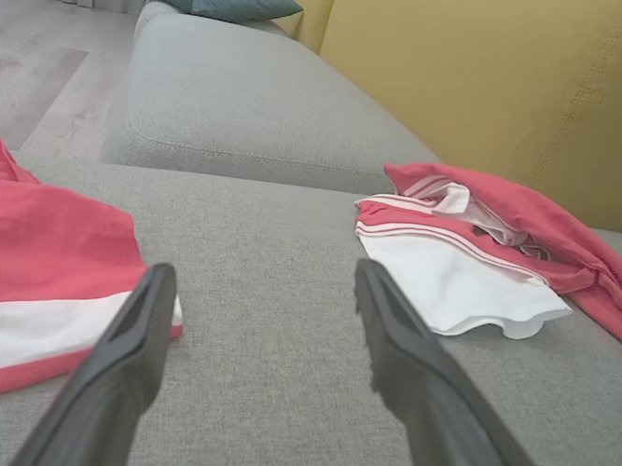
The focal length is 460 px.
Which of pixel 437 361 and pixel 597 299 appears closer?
pixel 437 361

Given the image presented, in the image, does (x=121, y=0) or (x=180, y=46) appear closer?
(x=180, y=46)

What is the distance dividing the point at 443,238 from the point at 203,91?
0.49 m

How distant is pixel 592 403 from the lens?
29.4cm

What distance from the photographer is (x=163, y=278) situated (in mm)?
93

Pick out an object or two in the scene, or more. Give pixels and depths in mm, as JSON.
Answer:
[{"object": "jersey", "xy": [598, 282], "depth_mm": 386}, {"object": "yellow backrest", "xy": [523, 68], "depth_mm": 739}]

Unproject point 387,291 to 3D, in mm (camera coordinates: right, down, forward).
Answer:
(15, 12, 93)

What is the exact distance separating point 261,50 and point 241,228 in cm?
92.3

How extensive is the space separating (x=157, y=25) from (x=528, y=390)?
127.7cm

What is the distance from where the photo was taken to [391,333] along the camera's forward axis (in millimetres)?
82

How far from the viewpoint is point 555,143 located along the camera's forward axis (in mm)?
698

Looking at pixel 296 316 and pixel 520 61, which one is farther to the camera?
pixel 520 61

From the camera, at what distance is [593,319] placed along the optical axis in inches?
14.91

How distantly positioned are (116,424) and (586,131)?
0.77 m

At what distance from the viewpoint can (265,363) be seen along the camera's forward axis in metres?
0.25

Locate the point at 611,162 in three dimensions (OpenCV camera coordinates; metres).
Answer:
(0.445, -0.105, 0.718)

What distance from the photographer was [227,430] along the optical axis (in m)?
0.21

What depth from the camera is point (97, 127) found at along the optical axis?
1.37 meters
